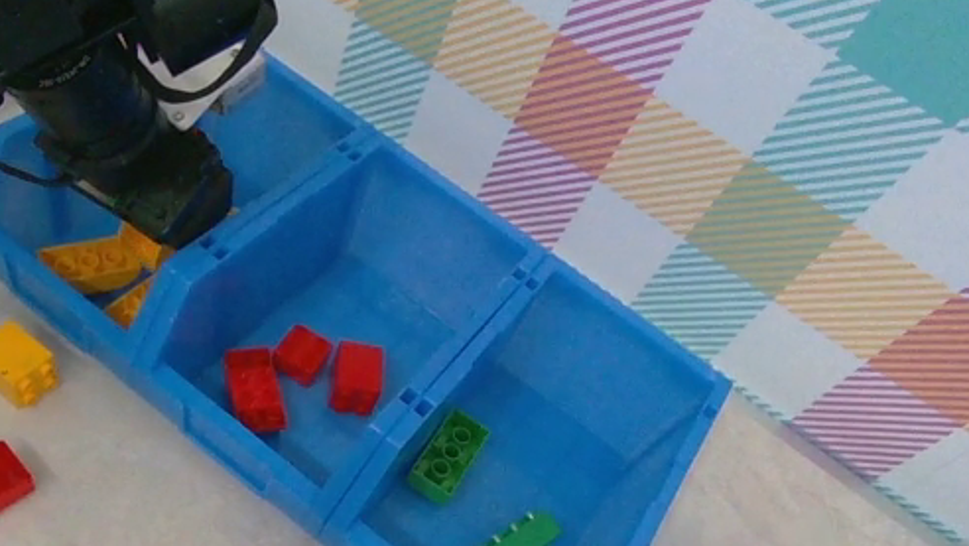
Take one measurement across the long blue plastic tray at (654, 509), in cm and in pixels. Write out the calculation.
Real span ≈ 24.8 cm
Edge pixels: (237, 471), (451, 186)
Span in the image = √((451 − 237)² + (471 − 186)²) = 356 px
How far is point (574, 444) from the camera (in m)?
0.591
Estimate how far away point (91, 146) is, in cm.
37.5
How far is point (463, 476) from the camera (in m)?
0.528
